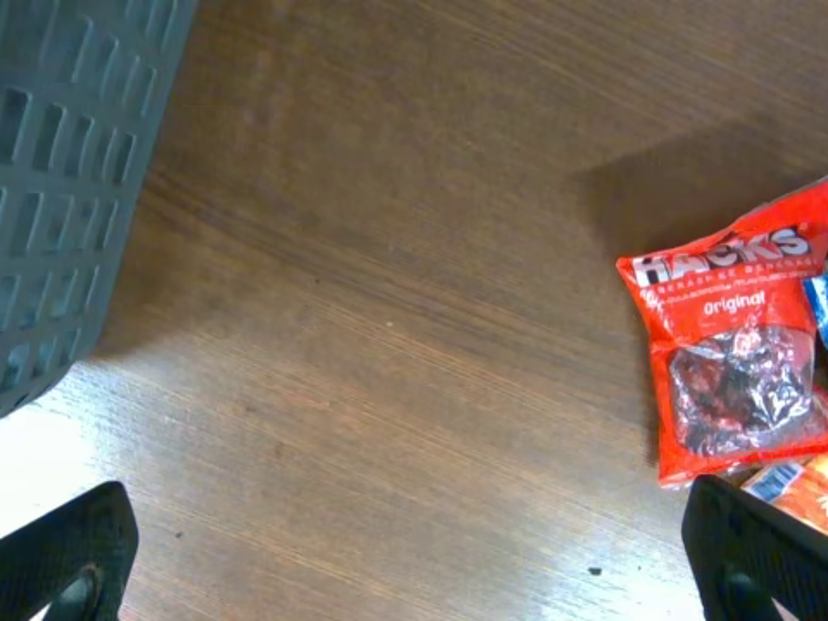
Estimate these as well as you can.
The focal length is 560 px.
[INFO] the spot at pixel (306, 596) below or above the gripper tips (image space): below
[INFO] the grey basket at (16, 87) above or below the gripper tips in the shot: above
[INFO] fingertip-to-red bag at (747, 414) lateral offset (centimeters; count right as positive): 18.4
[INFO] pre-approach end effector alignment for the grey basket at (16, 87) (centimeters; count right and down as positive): (-14.1, -5.7)
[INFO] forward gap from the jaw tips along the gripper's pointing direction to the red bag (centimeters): 18.1
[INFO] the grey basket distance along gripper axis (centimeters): 14.1
